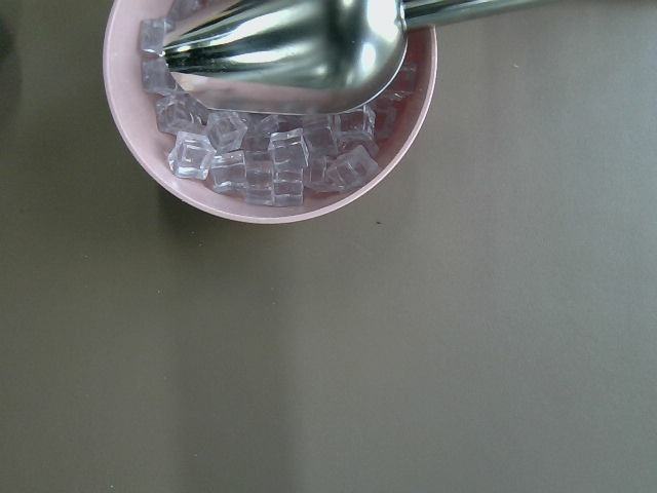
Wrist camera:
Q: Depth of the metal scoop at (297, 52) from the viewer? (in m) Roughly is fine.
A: roughly 0.28m
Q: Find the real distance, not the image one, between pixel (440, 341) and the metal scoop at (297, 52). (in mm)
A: roughly 236mm
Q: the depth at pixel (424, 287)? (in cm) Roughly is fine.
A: roughly 37cm
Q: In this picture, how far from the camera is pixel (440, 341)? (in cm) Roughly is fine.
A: roughly 37cm
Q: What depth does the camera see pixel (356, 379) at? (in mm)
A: roughly 373mm
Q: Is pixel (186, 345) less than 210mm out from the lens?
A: no
